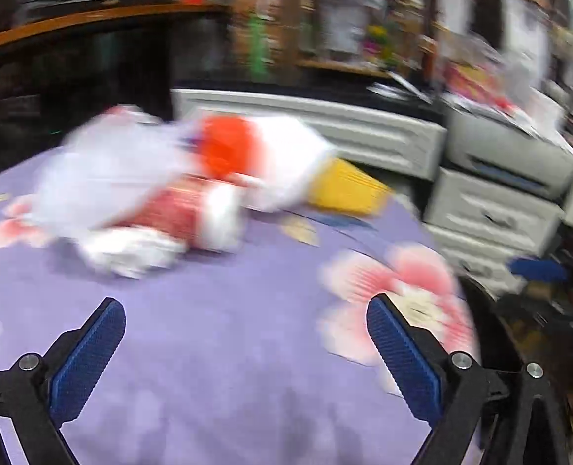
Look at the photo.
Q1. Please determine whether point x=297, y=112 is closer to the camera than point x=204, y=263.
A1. no

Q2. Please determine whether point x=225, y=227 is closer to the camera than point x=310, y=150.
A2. yes

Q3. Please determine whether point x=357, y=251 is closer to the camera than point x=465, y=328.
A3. no

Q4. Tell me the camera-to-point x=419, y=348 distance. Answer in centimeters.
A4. It's 8 centimetres away.

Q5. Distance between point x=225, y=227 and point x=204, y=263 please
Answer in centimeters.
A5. Around 4 centimetres.

